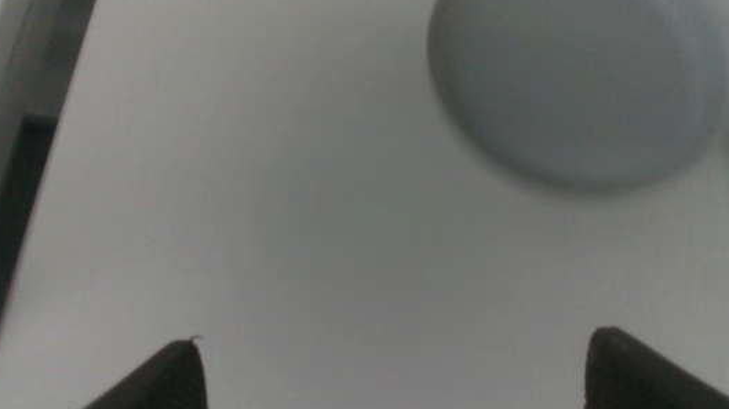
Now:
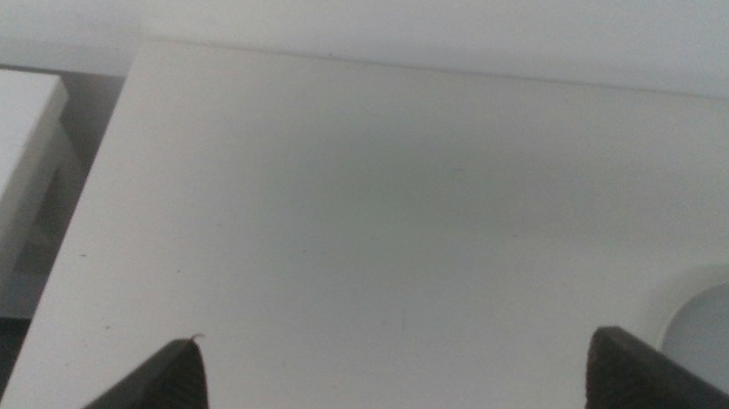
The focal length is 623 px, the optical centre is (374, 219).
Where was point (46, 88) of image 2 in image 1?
out of view
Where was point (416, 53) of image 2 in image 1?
out of view
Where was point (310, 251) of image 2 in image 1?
[378, 8]
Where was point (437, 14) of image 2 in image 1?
out of view
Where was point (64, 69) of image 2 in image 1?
out of view
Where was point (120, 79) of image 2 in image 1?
out of view
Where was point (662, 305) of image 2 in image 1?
out of view
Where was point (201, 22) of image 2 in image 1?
out of view
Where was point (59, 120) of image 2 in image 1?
out of view
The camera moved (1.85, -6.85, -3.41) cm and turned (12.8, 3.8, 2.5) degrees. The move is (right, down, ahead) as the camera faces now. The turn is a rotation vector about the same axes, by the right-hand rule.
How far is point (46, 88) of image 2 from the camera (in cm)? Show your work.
Match in image 1: out of view, so can't triangulate
Depth by eye ≈ 53.3 cm
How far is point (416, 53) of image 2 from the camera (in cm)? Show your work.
Match in image 1: out of view, so can't triangulate
Depth by eye ≈ 56.8 cm
